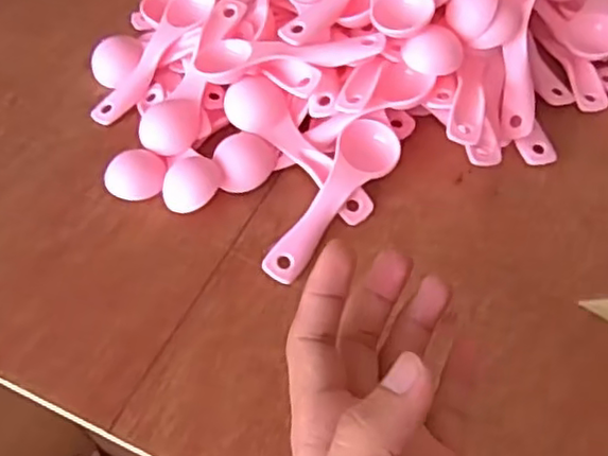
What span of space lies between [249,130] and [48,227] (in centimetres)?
13.2

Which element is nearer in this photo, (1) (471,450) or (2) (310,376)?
(2) (310,376)

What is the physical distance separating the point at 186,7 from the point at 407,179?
0.20 m

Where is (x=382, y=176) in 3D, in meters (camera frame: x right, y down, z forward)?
(0.047, -0.031, 0.413)

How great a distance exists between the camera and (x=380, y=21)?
0.41 metres

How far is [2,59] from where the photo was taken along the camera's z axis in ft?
1.64

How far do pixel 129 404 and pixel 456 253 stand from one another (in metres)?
0.19

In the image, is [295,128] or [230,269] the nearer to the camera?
[230,269]

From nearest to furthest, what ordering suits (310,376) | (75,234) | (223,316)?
1. (310,376)
2. (223,316)
3. (75,234)

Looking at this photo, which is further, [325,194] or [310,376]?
[325,194]

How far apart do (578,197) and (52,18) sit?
0.40m

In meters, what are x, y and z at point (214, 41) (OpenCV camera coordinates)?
(-0.057, -0.119, 0.443)

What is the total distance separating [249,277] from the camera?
1.259ft

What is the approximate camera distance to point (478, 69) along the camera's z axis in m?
0.44

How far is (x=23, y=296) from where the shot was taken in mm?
381

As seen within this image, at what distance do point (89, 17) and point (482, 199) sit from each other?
0.33m

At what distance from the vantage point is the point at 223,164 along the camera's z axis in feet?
1.35

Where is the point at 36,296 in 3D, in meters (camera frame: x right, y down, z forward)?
(-0.146, 0.037, 0.381)

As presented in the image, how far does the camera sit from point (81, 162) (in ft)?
1.45

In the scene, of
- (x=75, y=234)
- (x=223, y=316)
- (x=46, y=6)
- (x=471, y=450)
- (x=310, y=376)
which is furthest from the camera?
(x=46, y=6)

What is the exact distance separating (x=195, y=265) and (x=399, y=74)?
17.1 centimetres

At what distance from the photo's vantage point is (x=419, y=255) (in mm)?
391

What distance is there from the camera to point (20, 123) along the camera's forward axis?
0.46 meters
